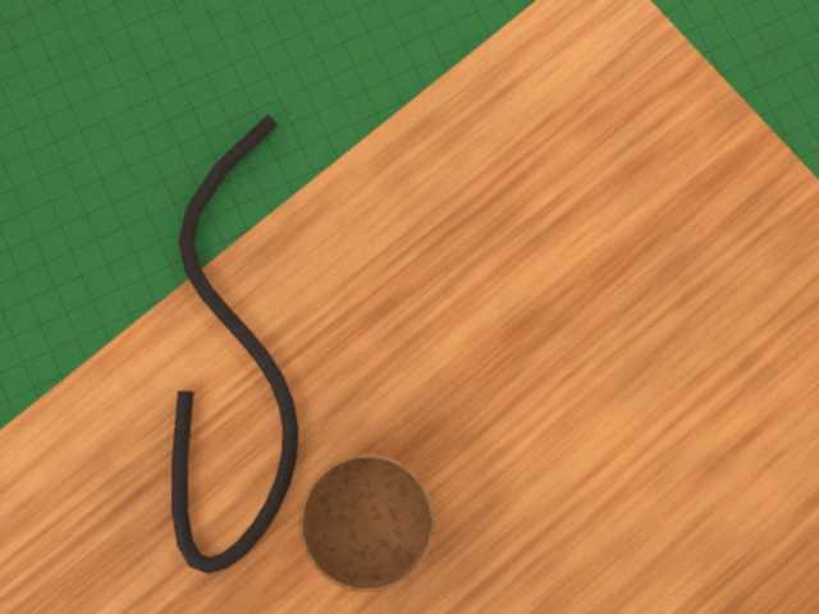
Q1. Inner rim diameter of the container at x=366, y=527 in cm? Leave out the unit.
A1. 5.1

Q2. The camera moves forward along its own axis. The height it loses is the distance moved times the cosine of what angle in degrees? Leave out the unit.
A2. 9

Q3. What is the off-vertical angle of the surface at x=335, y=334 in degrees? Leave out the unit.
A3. 90

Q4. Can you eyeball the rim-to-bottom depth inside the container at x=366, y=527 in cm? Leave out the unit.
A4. 2.2

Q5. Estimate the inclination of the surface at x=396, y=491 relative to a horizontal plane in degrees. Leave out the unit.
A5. 0

